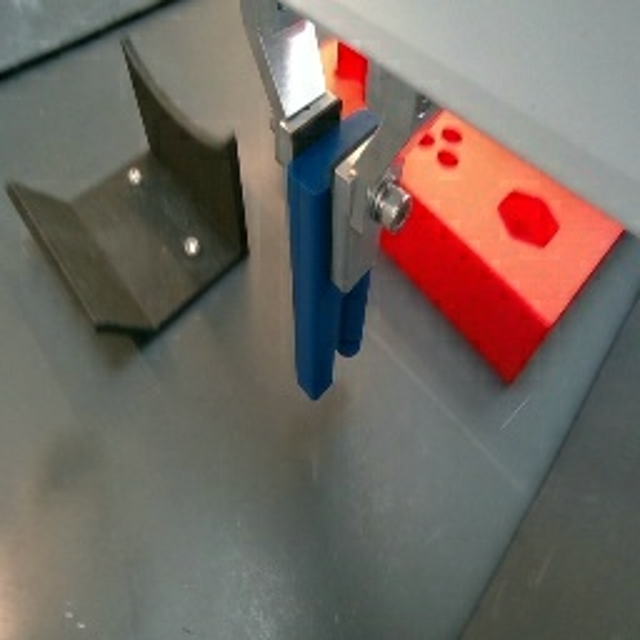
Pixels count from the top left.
Query: Given 25 cm, is pixel 466,546 nearer the camera than that?
Result: Yes
Query: Say how much deeper pixel 526,358 sits than pixel 363,201.
Result: 10.4 cm
Query: Find the depth of pixel 193,278.
Result: 26.1 cm
Query: Depth-wise, which is further back, pixel 511,536 or pixel 598,583?
Result: Pixel 511,536
Query: how far is it pixel 511,536 to pixel 193,278
Result: 22.0 cm
Query: Can you tell how far pixel 496,301 is from the camera?
Result: 22.1 cm
Query: Distance, pixel 598,583 to pixel 466,546?
Result: 5.6 cm
